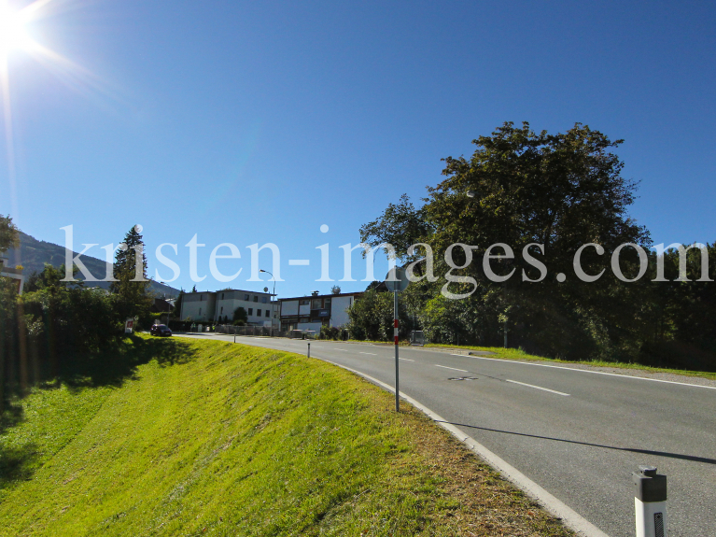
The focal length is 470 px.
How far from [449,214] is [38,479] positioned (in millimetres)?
22190

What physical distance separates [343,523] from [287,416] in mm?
6377

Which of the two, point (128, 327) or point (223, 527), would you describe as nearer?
point (223, 527)

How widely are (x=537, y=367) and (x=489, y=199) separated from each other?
41.7ft

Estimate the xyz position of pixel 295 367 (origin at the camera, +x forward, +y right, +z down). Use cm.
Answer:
(1658, -214, 344)

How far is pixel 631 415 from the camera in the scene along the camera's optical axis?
7.51 metres

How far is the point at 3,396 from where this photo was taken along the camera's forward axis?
2657 cm

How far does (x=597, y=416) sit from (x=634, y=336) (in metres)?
31.6

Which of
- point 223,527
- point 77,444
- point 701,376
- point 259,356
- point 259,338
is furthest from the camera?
point 259,338

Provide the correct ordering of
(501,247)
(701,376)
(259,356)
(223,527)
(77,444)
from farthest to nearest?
(501,247), (259,356), (77,444), (701,376), (223,527)

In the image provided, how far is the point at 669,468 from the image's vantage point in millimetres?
4854

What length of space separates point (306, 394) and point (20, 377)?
1031 inches

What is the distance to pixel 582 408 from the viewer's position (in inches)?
323

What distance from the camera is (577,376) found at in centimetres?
1266

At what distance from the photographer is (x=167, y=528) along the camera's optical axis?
7.89 m

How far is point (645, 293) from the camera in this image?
108 ft

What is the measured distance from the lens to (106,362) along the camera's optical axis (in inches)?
1325

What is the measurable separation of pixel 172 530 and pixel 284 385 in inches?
269

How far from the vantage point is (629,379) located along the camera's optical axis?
468 inches

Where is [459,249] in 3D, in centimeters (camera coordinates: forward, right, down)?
(2787, 616, -112)

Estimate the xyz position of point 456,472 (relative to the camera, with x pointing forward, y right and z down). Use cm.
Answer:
(494, 105, 216)

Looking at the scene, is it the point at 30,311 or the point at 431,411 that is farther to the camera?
the point at 30,311

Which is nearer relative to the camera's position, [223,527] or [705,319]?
[223,527]
